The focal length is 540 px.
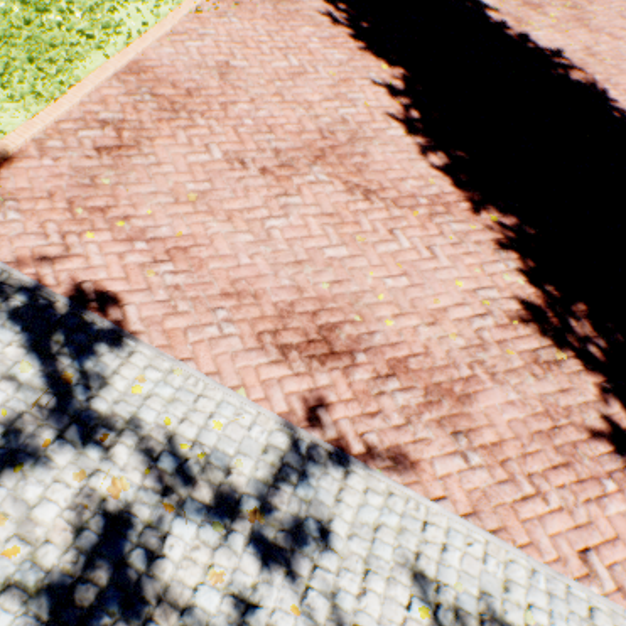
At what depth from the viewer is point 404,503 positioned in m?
4.70

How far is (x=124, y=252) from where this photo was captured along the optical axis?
5.30m

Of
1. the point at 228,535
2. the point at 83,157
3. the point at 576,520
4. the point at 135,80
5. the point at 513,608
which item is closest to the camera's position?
the point at 228,535

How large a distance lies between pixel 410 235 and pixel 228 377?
9.91 feet

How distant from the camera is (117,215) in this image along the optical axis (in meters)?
5.54

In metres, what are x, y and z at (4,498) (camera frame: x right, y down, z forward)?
(-2.13, 1.27, 3.54)

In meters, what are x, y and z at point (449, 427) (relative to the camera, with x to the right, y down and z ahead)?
(1.23, 1.05, 5.28)

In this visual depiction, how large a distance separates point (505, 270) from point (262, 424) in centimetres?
370

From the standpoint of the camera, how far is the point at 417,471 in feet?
16.2

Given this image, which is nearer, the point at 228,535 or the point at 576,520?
the point at 228,535

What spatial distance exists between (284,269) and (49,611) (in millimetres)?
3676

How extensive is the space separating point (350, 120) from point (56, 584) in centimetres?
657

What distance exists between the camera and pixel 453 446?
5182mm

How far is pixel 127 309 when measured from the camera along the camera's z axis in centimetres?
496

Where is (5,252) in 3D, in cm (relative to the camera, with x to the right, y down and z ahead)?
(-300, -59, 491)

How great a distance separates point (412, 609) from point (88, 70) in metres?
7.15

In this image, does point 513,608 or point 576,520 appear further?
point 576,520

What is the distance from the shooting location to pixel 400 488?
4.77 meters

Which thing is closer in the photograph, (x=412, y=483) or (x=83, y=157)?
(x=412, y=483)

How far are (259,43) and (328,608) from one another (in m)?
7.64

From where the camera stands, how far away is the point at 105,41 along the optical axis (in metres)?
7.14

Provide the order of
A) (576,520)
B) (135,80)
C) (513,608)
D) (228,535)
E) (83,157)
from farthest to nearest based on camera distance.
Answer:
(135,80), (83,157), (576,520), (513,608), (228,535)

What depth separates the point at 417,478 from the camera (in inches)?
193
